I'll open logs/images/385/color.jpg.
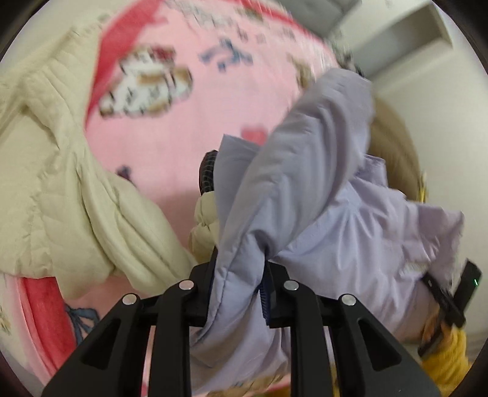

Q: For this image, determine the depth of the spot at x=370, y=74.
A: approx. 92.9 inches
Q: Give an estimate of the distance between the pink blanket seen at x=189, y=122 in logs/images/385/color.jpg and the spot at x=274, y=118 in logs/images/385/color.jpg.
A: approx. 8.3 inches
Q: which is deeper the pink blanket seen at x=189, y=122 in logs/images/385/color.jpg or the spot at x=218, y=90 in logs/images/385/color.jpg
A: the spot at x=218, y=90 in logs/images/385/color.jpg
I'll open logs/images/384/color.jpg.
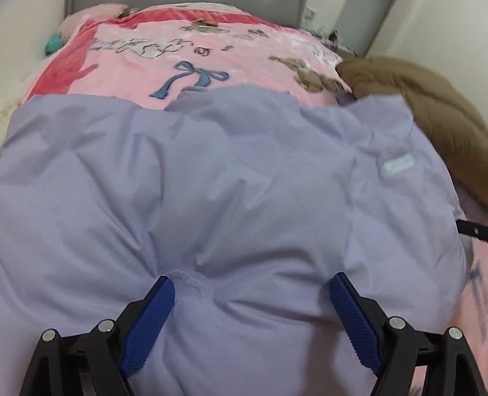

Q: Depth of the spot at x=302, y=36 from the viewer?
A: approx. 38.7 inches
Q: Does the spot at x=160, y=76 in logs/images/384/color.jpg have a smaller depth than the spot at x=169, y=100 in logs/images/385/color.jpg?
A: no
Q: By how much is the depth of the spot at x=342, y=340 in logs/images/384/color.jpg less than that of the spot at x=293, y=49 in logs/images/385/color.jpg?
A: 20.9 inches
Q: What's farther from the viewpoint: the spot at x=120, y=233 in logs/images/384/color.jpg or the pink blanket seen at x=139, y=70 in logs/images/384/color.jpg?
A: the pink blanket seen at x=139, y=70 in logs/images/384/color.jpg
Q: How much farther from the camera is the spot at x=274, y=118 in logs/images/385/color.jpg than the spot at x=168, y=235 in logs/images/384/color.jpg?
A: 10.6 inches
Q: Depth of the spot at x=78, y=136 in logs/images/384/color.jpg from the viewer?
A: approx. 5.4 inches
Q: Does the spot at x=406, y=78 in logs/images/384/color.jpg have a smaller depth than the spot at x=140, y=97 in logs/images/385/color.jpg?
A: no
